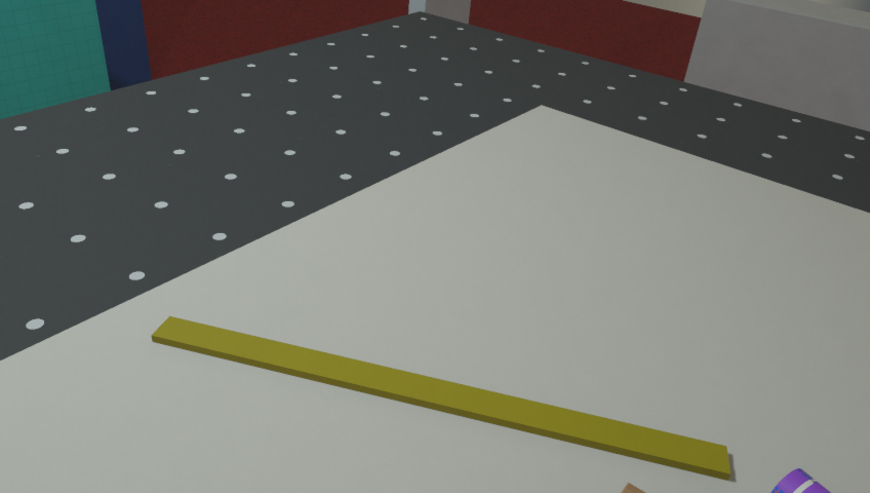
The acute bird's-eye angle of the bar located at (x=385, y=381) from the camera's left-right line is 14°.
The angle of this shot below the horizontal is 32°.
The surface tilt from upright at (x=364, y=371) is 90°.
